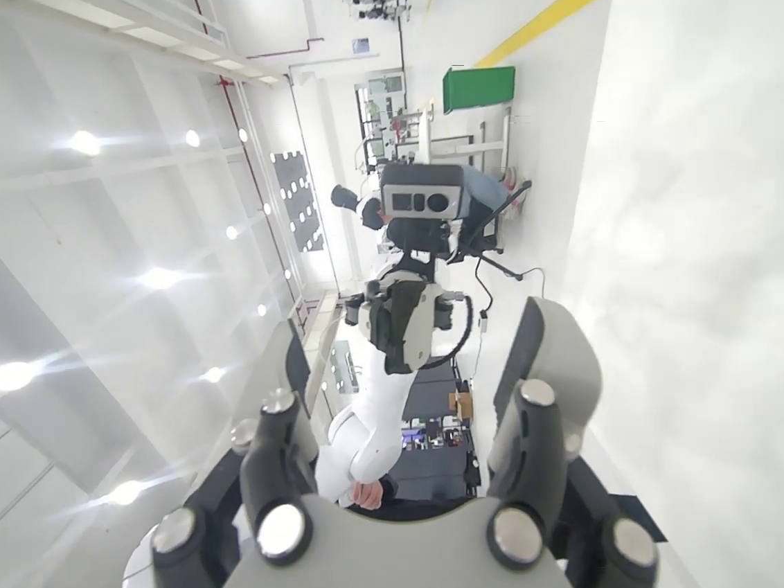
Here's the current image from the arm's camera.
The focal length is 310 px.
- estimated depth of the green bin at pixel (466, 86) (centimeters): 211
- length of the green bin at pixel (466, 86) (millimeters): 498
